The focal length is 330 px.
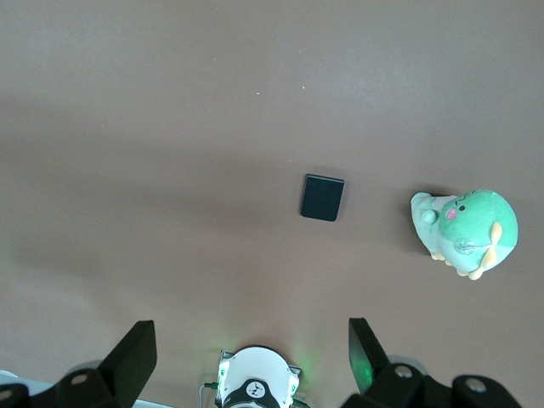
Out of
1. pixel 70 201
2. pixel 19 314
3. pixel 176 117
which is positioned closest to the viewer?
pixel 176 117

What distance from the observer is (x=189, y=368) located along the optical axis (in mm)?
791

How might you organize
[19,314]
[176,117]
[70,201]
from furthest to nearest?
[19,314]
[70,201]
[176,117]

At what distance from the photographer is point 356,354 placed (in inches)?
5.40

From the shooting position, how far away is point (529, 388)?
709 millimetres

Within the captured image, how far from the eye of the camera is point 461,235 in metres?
0.47

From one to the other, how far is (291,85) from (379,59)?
0.16m

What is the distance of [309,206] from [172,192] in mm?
281

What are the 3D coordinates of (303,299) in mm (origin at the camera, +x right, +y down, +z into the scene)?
(63, 203, 709)

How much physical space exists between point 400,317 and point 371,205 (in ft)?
0.85

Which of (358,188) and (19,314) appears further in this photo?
(19,314)

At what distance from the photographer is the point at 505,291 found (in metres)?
0.66

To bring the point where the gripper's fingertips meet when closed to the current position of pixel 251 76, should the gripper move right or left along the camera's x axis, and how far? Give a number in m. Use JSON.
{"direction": "left", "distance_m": 0.030}

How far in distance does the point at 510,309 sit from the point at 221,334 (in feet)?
2.02

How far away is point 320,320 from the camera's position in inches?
28.26

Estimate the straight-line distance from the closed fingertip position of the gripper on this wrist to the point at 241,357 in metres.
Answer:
0.65

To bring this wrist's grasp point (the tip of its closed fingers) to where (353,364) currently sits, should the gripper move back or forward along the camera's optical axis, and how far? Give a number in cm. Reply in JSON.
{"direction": "back", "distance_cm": 2.3}

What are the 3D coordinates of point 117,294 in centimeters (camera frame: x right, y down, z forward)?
(-36.0, 20.6, 75.4)

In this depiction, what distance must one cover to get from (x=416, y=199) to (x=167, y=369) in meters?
0.69

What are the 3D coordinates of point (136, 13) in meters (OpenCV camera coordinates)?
(-0.248, -0.346, 0.587)

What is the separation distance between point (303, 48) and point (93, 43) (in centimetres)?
39.1

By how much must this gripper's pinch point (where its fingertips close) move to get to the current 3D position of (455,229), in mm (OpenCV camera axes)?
(275, -24, 312)

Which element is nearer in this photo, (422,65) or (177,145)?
(422,65)

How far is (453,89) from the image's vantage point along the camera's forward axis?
56.8cm

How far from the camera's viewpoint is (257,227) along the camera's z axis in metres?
0.68

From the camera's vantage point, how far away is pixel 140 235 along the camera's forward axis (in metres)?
0.71

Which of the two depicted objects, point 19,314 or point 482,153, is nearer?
point 482,153
